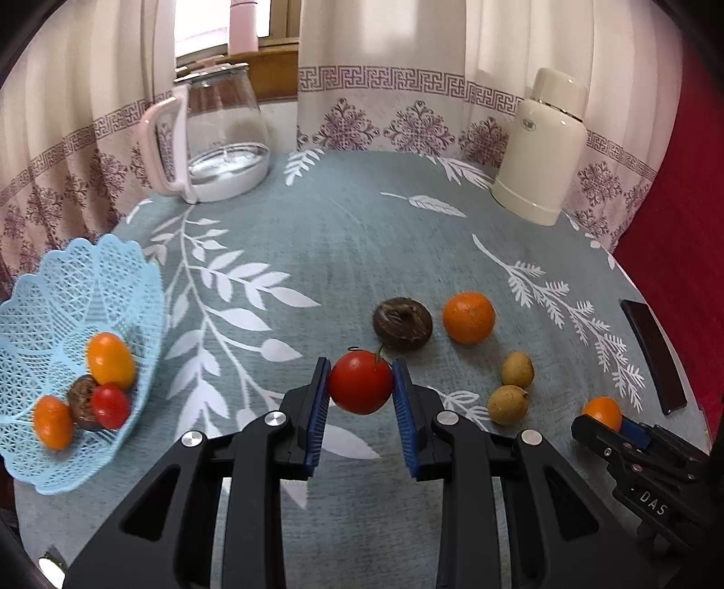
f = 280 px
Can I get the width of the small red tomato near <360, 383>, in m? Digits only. 0.026
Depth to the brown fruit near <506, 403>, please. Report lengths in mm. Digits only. 145
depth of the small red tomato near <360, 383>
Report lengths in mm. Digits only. 107
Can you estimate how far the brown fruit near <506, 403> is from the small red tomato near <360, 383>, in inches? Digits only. 4.0
